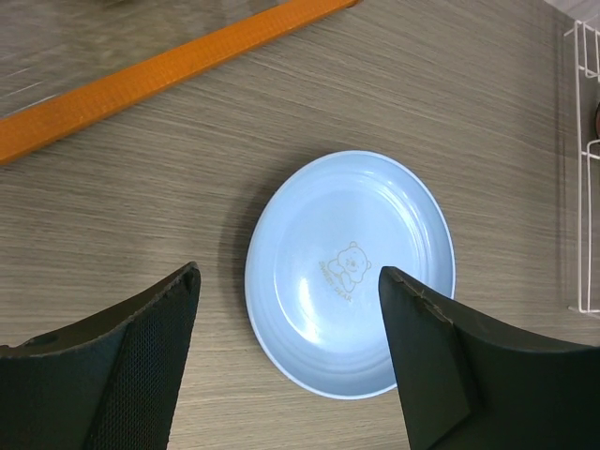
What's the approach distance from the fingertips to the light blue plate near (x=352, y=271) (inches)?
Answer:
3.6 in
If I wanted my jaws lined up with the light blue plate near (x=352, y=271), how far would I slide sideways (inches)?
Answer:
1.9 in right
